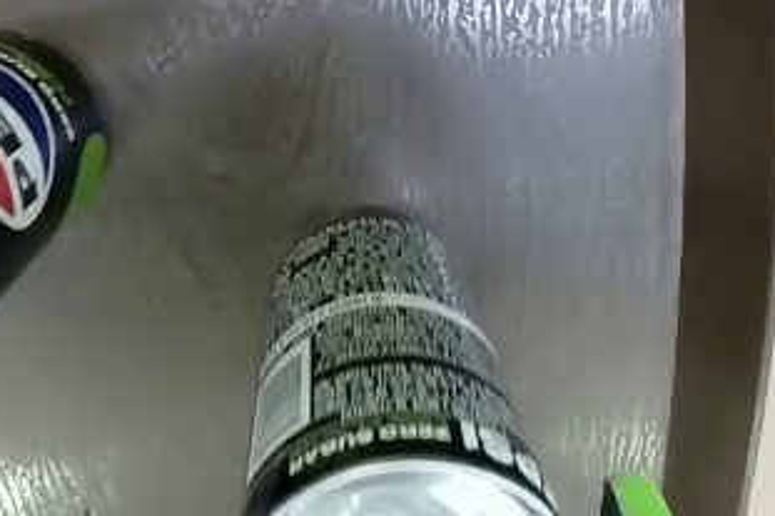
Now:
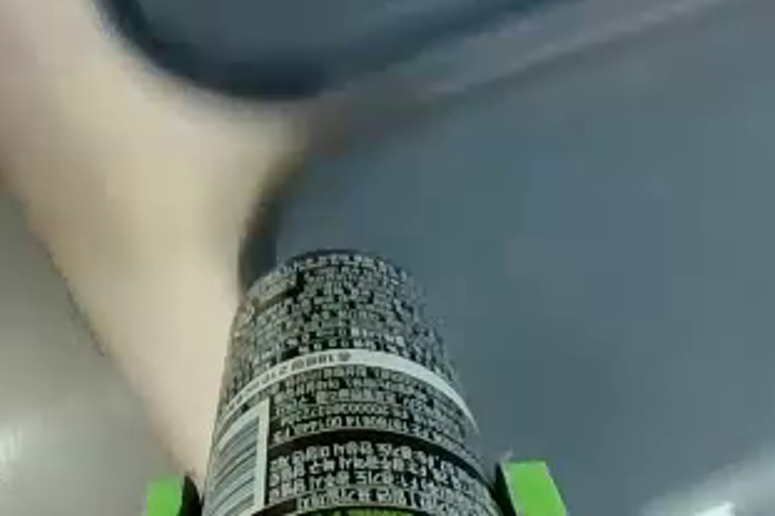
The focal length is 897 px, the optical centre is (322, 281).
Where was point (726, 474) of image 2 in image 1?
out of view
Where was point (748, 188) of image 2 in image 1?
out of view
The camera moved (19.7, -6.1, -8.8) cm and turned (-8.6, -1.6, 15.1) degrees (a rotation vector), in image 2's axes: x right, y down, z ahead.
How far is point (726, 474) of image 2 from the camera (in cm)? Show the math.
Same point in image 1: out of view, so can't triangulate
Depth by eye ≈ 41.6 cm
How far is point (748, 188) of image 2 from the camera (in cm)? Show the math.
Same point in image 1: out of view, so can't triangulate
Depth by eye ≈ 33.1 cm
